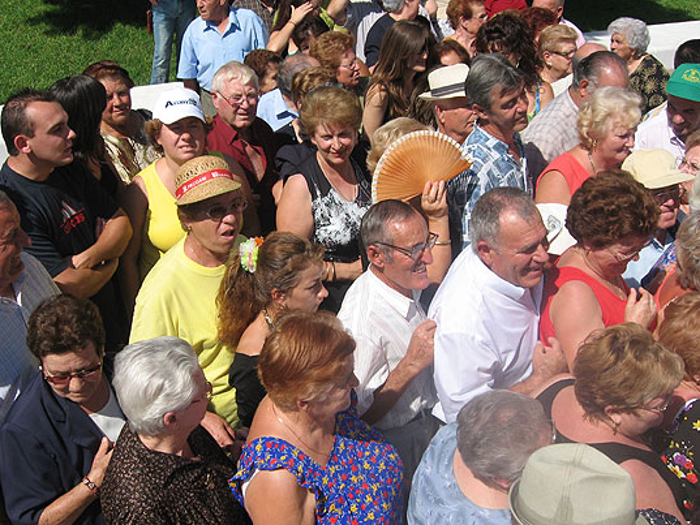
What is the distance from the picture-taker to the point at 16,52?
32.8ft

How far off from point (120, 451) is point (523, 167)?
9.48 ft

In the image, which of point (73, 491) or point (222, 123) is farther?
point (222, 123)

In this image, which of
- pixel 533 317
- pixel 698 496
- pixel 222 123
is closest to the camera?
pixel 698 496

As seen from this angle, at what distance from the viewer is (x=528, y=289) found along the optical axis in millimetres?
3317

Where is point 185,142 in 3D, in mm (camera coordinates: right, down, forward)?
(-924, -675, 4171)

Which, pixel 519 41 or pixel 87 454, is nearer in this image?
pixel 87 454

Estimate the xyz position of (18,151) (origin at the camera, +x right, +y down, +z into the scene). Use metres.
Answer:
(-1.66, -0.55, 3.70)

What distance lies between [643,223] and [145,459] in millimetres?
2322

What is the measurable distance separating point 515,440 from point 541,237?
1.01 meters

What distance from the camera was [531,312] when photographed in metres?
3.37

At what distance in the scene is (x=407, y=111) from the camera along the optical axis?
5311 mm

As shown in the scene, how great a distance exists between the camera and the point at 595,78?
518 centimetres

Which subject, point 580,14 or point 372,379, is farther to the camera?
point 580,14

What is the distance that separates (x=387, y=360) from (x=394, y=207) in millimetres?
688

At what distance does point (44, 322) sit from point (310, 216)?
174 cm

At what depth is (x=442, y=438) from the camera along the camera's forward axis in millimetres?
2869

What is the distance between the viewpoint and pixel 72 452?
2.82 meters

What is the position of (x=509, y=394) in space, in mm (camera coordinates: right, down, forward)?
(562, 465, 2656)

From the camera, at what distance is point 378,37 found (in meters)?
6.74

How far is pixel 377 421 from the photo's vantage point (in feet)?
10.8

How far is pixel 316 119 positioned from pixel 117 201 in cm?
123

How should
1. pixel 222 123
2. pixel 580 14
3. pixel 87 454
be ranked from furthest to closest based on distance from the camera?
pixel 580 14 > pixel 222 123 > pixel 87 454
